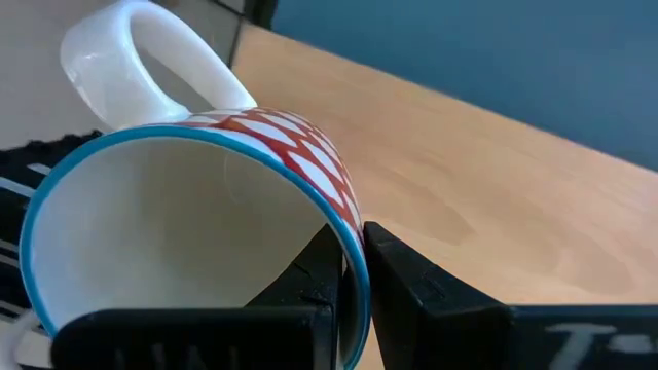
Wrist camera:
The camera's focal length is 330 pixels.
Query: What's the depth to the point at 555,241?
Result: About 18.4cm.
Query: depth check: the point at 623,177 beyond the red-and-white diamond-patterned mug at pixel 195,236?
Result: Yes
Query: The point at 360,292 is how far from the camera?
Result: Depth: 8.1cm.
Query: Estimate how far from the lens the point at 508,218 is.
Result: I'd estimate 18.4cm.
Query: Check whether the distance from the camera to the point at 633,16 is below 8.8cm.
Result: No
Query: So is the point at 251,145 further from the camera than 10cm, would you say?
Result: No
